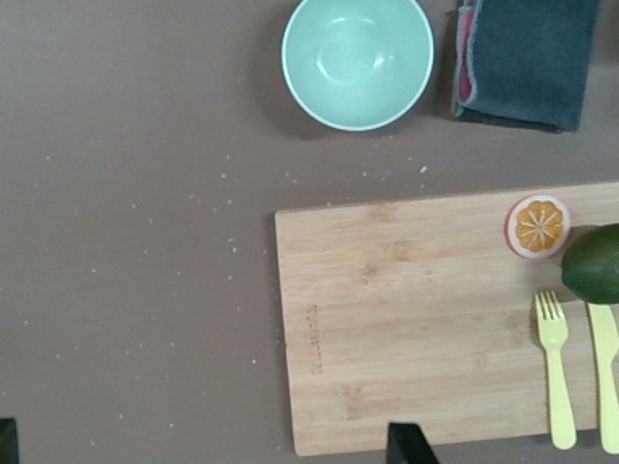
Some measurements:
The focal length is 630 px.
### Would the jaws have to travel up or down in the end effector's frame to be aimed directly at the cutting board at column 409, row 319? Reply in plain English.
In the end effector's frame, pointing straight at the cutting board at column 409, row 319 requires the gripper to move down.

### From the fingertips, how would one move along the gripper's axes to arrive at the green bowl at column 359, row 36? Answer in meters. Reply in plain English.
0.107 m to the right, 0.162 m up and 0.381 m forward in the gripper frame.

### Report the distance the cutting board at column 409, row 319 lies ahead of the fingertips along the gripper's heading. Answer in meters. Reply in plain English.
0.400 m more.

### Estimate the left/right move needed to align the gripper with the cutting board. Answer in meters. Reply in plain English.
Should be 0.161 m to the right.

